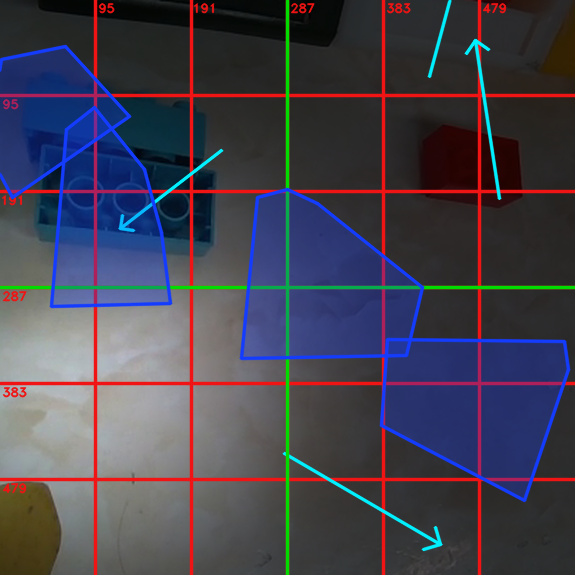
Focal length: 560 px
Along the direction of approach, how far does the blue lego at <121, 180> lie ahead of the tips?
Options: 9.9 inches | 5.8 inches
5.8 inches

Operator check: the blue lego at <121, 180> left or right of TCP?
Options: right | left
left

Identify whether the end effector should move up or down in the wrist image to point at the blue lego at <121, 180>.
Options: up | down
up

